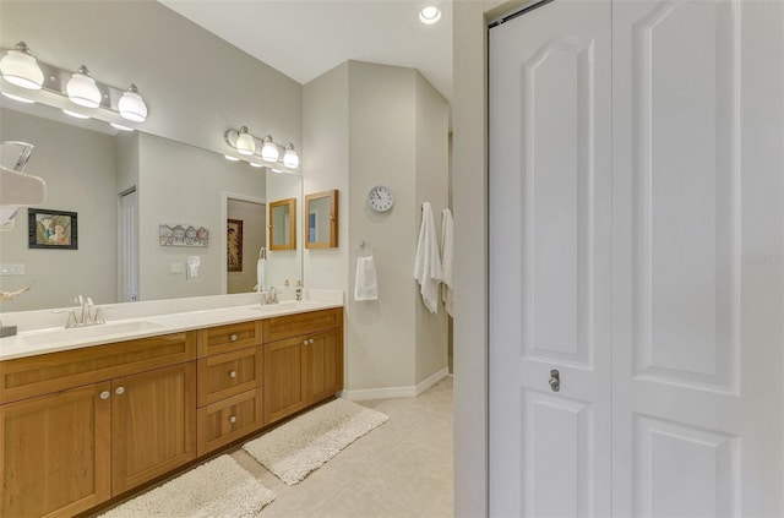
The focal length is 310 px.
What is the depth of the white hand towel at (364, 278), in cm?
271.7
